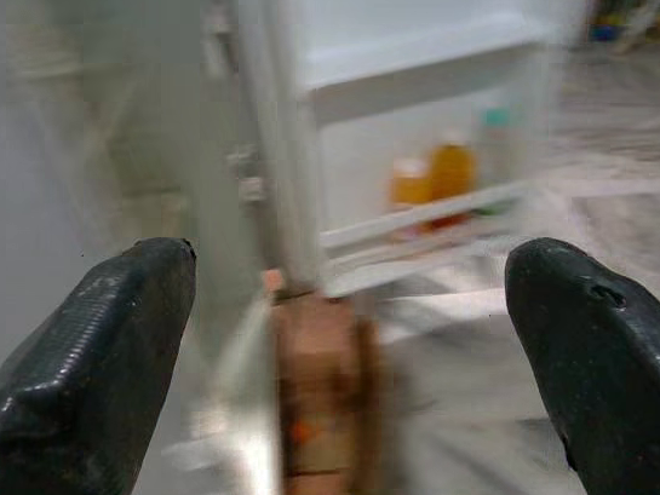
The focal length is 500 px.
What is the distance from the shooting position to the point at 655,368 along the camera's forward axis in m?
0.06

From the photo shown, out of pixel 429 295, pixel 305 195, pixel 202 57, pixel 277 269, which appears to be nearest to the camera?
pixel 202 57

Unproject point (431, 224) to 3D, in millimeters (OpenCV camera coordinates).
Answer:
(170, -39, 837)

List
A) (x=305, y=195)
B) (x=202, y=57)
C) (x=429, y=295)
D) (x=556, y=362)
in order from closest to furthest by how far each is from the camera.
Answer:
1. (x=556, y=362)
2. (x=202, y=57)
3. (x=305, y=195)
4. (x=429, y=295)

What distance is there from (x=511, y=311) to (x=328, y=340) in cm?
77.3

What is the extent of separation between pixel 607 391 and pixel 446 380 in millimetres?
961

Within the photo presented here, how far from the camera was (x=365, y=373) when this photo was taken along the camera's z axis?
968 millimetres

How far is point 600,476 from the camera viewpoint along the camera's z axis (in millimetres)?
73

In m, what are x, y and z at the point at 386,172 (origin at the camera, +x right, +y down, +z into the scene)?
(0.089, -0.120, 0.786)

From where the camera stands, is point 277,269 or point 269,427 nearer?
point 269,427

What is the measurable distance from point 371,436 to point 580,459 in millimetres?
892

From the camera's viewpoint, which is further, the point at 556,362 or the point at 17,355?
the point at 556,362

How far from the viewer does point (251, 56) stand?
602mm

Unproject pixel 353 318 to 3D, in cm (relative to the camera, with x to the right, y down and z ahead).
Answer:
(4.3, 13.5, 94.8)

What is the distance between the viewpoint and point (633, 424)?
0.07 metres

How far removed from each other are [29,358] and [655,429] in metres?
0.08

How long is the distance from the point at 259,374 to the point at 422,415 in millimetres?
352

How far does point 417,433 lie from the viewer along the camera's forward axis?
3.004 feet

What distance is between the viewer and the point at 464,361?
1.01 m

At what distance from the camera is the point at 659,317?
2.73 inches

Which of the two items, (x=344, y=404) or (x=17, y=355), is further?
(x=344, y=404)

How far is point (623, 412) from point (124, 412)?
0.224 feet

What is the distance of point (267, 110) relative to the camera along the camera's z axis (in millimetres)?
647
